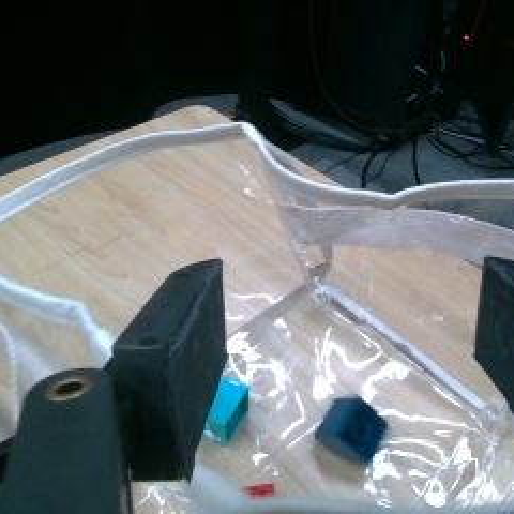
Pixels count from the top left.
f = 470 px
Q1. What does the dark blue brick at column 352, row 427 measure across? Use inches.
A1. Maybe 1.5 in.

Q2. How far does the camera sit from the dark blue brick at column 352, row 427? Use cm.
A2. Approximately 30.1 cm.

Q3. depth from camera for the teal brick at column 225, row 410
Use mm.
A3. Maybe 294 mm.

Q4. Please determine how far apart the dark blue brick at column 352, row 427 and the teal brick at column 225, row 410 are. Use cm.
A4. 8.2 cm

